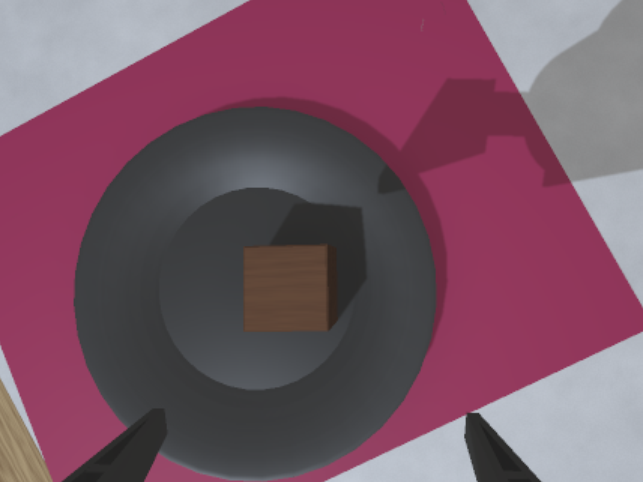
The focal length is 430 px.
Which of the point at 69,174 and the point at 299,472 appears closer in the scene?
the point at 299,472

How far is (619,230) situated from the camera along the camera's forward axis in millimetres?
234

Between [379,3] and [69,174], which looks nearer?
[379,3]

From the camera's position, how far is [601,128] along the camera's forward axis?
23.8 centimetres

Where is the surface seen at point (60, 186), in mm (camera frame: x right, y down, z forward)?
(-167, -35, 285)

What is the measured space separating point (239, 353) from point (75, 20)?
0.24m

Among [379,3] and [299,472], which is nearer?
[299,472]

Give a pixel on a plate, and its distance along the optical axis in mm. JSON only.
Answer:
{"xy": [191, 293], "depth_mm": 264}

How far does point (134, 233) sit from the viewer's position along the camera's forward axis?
26.4cm

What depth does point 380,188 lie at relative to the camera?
9.41 inches

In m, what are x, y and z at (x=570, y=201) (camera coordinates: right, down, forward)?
(0.142, -0.022, 0.238)

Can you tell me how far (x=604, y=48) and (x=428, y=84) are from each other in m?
0.10

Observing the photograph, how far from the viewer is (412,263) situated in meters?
0.23

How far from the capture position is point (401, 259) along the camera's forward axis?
23.7cm

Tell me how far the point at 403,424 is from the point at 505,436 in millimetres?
57

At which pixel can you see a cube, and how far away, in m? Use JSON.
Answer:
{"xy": [290, 289], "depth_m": 0.212}

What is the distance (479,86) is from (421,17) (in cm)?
5.6

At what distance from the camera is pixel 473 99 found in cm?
24.9

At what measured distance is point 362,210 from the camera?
244mm
